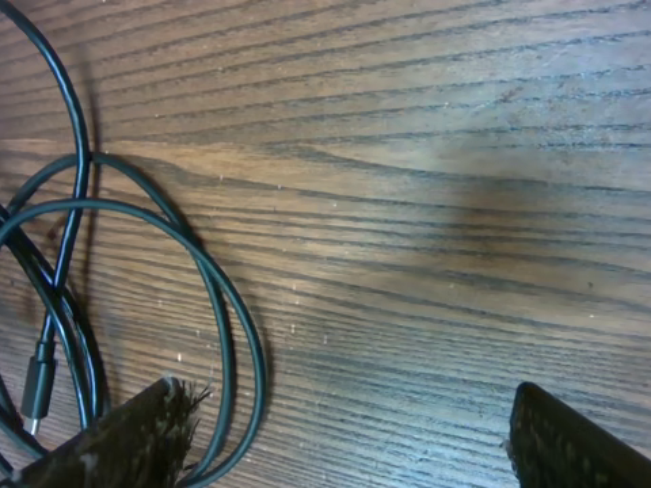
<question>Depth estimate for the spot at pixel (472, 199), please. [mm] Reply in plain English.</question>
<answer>From where the picture was taken, the spot at pixel (472, 199) is about 132 millimetres away.</answer>
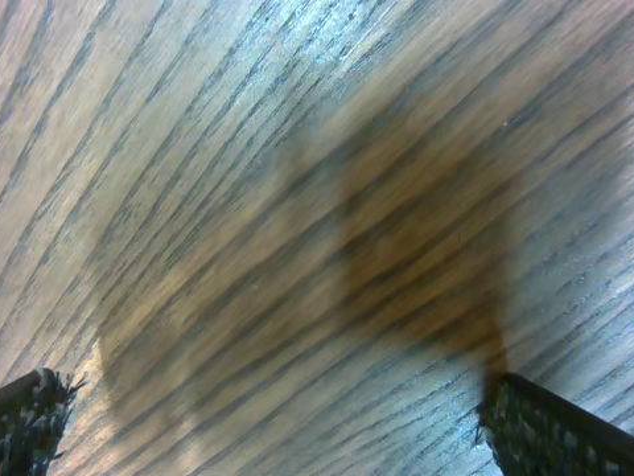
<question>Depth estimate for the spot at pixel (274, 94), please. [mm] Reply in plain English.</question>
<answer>From where the picture was taken, the spot at pixel (274, 94) is about 88 millimetres away.</answer>
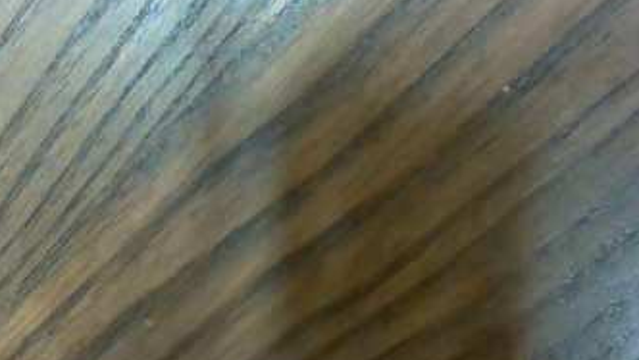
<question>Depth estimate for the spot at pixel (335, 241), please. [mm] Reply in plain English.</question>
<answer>From where the picture was taken, the spot at pixel (335, 241) is about 95 millimetres away.</answer>
